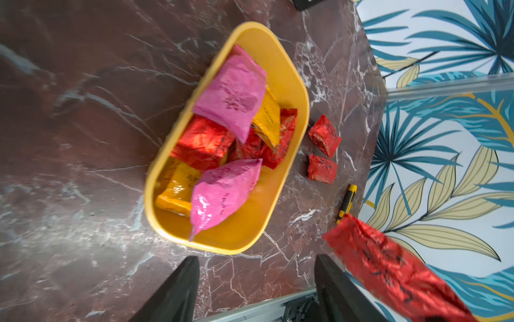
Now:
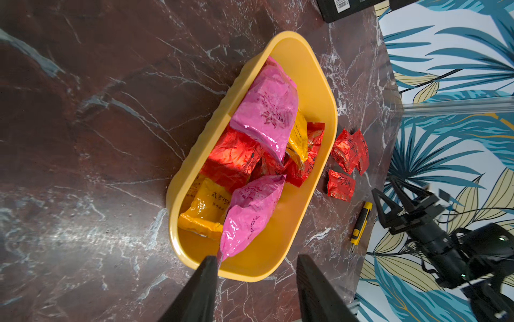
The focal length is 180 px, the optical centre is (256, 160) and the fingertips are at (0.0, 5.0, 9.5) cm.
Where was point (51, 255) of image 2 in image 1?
[42, 235]
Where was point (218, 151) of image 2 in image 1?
[189, 137]
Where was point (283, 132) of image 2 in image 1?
[246, 116]
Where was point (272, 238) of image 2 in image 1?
[251, 217]
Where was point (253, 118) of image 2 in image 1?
[215, 104]
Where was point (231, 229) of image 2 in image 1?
[201, 204]
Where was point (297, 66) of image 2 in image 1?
[267, 55]
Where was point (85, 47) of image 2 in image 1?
[57, 45]
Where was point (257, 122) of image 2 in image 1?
[219, 108]
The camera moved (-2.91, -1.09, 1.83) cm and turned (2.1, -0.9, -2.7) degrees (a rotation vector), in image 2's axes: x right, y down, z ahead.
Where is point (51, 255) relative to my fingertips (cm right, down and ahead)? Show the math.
In image 1: (42, 235)
Lens distortion: small
Without the rotation = (42, 235) rotated by (-2.1, 0.9, 2.7) degrees = (42, 231)
Shift in y = 231 - 255 = -24 px
Pixels from centre = 231 - 160 = 71 px
Depth = (focal length * move down - pixels from centre * move ahead) / shift = (180 * (-1.09) - 71 * 1.83) / (-24) = (-196.2 - 129.93) / (-24) = -326.13 / (-24) = 13.6 cm
Right of the camera ≈ -15.5 cm
Down from the camera ≈ 6.7 cm
Offset = (right, down, depth) - fingertips = (-15.5, 6.7, 13.6) - (0.0, 5.0, 9.5) = (-15.5, 1.7, 4.1) cm
Would closing now pinch that exact spot? no
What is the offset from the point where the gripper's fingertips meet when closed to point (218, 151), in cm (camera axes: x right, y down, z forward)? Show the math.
In image 1: (189, 137)
Lens distortion: small
Without the rotation = (189, 137) rotated by (-2.1, 0.9, 2.7) degrees = (193, 141)
Shift in x = 193 - 218 = -25 px
Pixels from centre = 193 - 256 = -63 px
Depth = (focal length * move right - pixels from centre * move ahead) / shift = (180 * (-2.91) - (-63) * 1.83) / (-25) = (-523.8 - (-115.29)) / (-25) = -408.51 / (-25) = 16.3 cm
Right of the camera = (x - centre x) * depth / focal length = (218 - 256) * 16.3 / 180 = -3.4 cm
Down from the camera = (y - centre y) * depth / focal length = (151 - 160) * 16.3 / 180 = -0.8 cm
Offset = (right, down, depth) - fingertips = (-3.4, -0.8, 16.3) - (0.0, 5.0, 9.5) = (-3.4, -5.8, 6.8) cm
Would closing now pinch that exact spot? no
